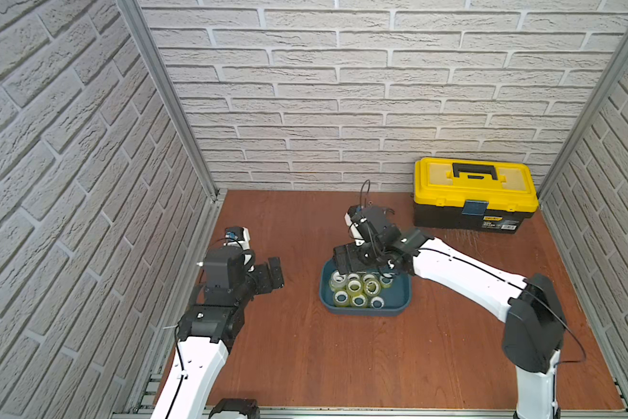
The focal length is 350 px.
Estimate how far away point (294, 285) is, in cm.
100.2
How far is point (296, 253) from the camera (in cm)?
107.2
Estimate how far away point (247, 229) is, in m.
0.71
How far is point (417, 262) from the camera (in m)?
0.61
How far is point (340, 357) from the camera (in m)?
0.87
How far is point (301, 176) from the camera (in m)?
1.22
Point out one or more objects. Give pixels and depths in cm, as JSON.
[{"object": "yellow black toolbox", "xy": [494, 196], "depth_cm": 100.4}]
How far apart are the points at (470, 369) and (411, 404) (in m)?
0.17
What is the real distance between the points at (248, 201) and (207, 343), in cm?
77.7
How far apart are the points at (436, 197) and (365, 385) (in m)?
0.54
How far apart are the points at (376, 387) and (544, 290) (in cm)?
49.4
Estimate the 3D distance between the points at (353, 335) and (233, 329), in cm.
43.2
